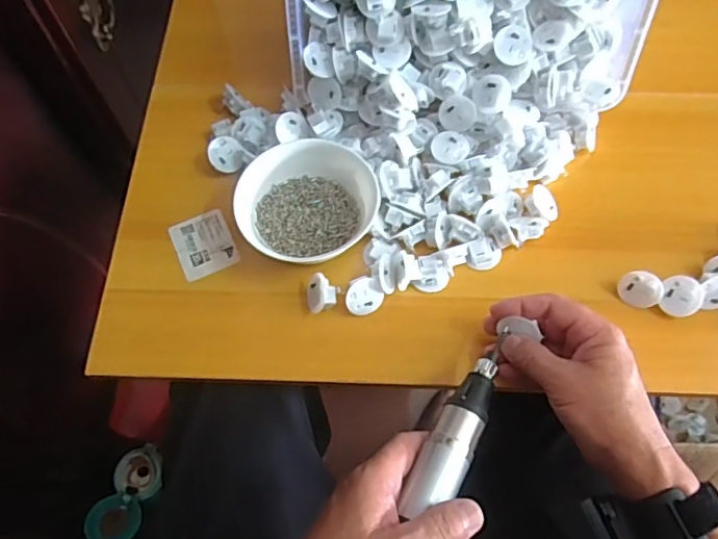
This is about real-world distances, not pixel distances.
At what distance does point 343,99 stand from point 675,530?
0.412m

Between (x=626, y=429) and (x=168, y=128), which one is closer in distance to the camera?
(x=626, y=429)

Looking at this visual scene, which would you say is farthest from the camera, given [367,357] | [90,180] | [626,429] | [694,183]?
[90,180]

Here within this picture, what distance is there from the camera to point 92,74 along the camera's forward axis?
0.567 m

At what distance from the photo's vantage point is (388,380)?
0.469 m

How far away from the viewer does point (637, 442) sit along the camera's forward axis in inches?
14.51

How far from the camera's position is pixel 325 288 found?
1.558 feet

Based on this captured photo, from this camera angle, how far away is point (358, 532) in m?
0.334

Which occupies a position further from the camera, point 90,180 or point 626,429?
point 90,180

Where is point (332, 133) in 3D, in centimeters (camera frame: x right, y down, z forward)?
(-2.4, -12.2, 52.3)

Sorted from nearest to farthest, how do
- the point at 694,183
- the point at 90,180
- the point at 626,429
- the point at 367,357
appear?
the point at 626,429, the point at 367,357, the point at 694,183, the point at 90,180

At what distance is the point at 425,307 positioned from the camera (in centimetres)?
48.6

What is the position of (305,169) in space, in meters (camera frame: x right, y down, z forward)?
(-0.048, -0.090, 0.524)

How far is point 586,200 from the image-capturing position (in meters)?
0.532

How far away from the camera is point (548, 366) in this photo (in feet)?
1.327

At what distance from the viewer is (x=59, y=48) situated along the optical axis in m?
0.524

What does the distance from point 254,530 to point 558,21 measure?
0.487 metres

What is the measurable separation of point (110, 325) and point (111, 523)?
1.060 ft

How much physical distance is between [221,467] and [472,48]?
405mm

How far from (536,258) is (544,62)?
0.173 metres

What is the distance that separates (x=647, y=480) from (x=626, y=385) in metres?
0.059

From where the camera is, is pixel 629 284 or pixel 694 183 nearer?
pixel 629 284

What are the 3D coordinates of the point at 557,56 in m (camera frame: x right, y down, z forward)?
(0.175, -0.187, 0.514)
